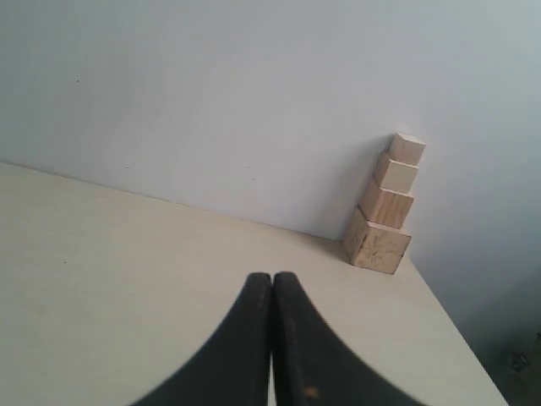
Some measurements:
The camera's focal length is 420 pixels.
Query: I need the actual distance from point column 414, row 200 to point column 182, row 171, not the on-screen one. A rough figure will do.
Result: 42 centimeters
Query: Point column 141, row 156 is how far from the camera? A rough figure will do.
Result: 69 centimeters
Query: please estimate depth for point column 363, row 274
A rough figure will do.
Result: 70 centimeters
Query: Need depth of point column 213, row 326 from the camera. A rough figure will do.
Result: 48 centimeters
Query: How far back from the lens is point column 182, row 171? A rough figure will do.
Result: 70 centimeters
